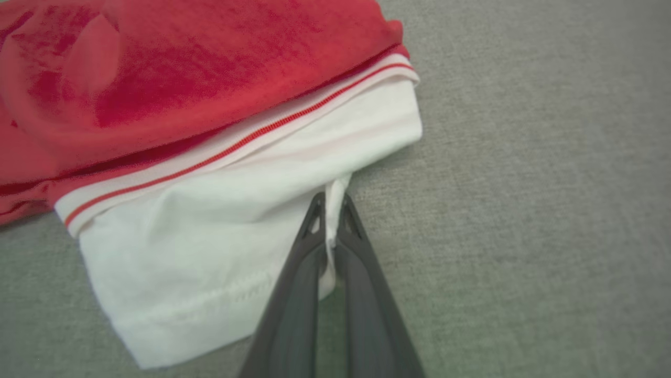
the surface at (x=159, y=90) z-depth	4.0 inches.
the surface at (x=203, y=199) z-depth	3.2 inches.
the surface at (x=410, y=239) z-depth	3.7 inches.
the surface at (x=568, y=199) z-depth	3.7 inches.
